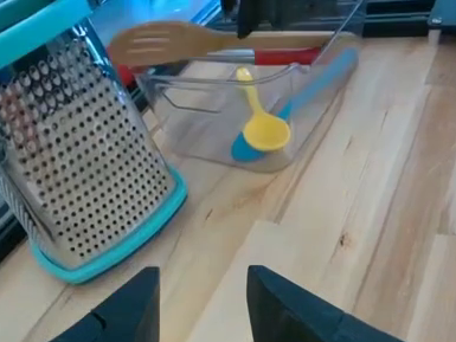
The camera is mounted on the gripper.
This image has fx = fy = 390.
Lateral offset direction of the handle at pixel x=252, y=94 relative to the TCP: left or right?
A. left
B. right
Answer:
B. right
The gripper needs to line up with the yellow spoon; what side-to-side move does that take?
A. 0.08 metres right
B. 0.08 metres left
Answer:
A. 0.08 metres right
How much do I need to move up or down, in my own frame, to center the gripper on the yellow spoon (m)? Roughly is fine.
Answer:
0.01 metres up
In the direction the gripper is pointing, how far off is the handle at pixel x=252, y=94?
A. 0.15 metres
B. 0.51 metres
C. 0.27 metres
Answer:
C. 0.27 metres
